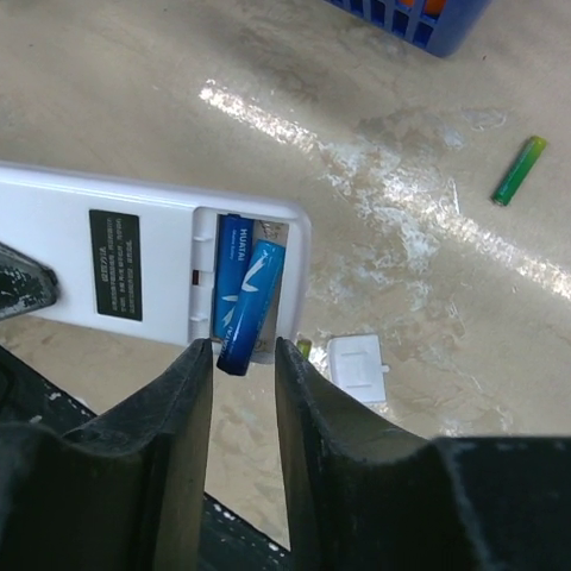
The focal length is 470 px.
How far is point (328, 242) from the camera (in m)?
0.32
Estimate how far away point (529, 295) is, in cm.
29.3
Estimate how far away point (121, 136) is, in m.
0.36
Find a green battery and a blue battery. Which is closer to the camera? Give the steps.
Green battery: at (534, 148), depth ~ 27.7 cm
Blue battery: at (267, 262), depth ~ 14.1 cm
Compare the depths: 14.1 < 27.7
Answer: blue battery
